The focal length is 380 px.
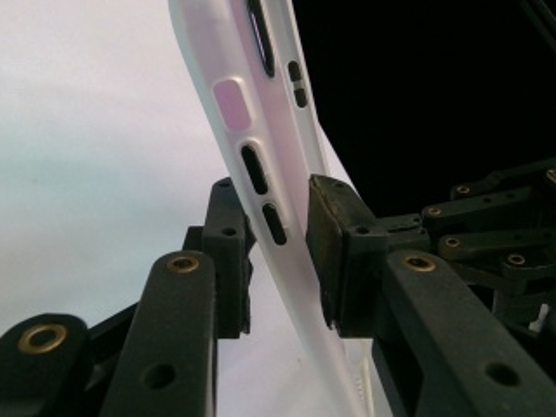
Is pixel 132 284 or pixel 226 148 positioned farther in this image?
pixel 132 284

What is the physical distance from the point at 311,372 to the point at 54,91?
0.231 metres

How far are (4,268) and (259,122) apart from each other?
0.390ft

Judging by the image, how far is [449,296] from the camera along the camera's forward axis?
2.61 inches

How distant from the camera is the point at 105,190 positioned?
0.187m

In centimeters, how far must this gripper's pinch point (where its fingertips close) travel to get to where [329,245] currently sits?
2.8

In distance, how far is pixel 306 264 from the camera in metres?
0.098

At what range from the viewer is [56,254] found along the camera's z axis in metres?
0.153

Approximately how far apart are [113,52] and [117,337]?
231 millimetres

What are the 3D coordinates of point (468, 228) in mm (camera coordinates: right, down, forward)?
(87, 9, 178)

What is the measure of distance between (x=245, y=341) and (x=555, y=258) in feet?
0.504

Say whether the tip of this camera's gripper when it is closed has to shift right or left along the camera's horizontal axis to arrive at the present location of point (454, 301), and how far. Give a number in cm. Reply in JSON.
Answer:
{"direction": "right", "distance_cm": 2.7}

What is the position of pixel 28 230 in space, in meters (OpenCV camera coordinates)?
(-0.103, 0.009, 0.148)

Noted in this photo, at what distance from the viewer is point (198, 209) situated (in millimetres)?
239

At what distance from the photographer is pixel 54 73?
0.638 ft

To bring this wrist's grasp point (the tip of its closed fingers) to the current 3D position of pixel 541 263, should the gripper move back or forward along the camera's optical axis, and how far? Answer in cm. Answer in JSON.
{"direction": "forward", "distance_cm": 2.6}

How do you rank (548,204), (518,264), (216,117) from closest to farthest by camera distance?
1. (216,117)
2. (518,264)
3. (548,204)

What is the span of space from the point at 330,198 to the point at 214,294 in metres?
0.042

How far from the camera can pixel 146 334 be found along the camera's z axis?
0.186 feet

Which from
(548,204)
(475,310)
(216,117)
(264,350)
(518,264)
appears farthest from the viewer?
(264,350)

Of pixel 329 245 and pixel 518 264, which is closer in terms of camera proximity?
pixel 329 245

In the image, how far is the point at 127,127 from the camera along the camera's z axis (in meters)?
0.220

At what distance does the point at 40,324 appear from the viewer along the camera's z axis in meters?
0.058

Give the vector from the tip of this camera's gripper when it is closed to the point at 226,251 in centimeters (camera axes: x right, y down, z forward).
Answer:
(-1.3, 0.2, -3.1)

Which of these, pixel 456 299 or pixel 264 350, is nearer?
pixel 456 299

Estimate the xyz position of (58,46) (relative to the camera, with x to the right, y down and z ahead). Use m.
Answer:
(-0.125, -0.093, 0.205)
